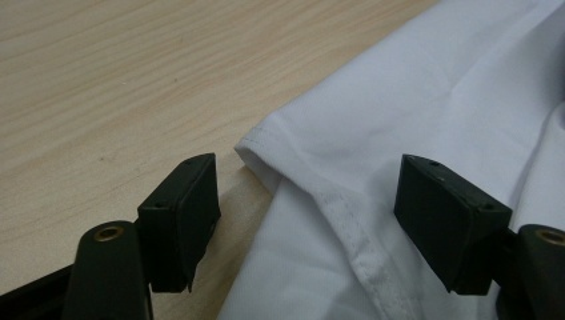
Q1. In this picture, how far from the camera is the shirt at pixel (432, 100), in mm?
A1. around 115 millimeters

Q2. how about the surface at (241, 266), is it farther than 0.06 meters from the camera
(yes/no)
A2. yes

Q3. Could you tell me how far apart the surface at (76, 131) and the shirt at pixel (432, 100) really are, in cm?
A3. around 14.7 centimeters

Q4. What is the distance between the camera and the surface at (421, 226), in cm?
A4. around 7.9 centimeters

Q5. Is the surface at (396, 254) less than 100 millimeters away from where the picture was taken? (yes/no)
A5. yes

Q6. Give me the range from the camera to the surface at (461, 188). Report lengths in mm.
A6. around 70 millimeters

